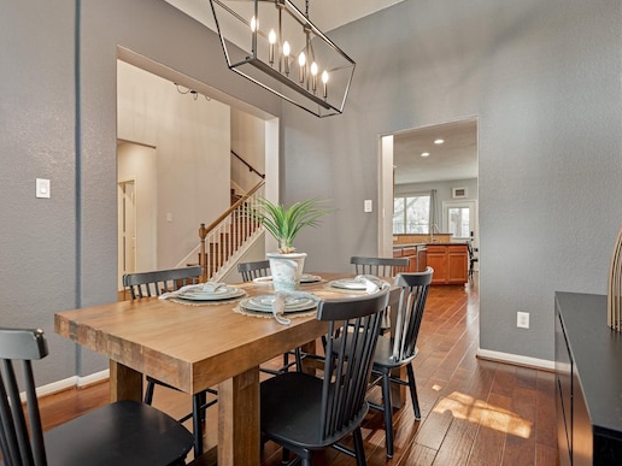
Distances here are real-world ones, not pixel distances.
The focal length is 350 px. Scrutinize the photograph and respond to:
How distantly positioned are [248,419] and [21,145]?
2.19 m

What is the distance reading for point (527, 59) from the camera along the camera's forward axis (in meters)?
2.82

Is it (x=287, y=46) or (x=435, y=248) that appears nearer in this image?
(x=287, y=46)

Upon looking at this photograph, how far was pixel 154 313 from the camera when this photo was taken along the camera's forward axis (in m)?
1.23

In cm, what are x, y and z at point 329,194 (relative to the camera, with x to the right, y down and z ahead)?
(19, -43, 385)

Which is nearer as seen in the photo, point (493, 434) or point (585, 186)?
point (493, 434)

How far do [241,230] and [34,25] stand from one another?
3.64 metres

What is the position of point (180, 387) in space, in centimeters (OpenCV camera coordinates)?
(-31, 36, 79)

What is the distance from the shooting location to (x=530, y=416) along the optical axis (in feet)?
6.68

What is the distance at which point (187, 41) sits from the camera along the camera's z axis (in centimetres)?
307

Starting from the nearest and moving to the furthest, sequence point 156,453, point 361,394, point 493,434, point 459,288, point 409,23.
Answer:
point 156,453 → point 361,394 → point 493,434 → point 409,23 → point 459,288

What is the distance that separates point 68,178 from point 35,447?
2.07m

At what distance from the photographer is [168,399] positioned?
214 centimetres

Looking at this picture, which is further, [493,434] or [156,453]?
[493,434]

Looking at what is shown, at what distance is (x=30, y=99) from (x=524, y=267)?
368 centimetres

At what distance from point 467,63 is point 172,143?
14.4ft

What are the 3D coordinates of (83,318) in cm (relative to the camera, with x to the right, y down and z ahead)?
(-79, 30, 114)

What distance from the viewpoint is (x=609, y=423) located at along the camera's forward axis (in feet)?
2.06

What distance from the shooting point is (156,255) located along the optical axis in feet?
17.4

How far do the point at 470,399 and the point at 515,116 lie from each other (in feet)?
7.01

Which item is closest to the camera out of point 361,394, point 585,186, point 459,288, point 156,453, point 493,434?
point 156,453

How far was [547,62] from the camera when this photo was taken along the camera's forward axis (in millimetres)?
2742

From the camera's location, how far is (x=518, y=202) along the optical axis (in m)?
2.84
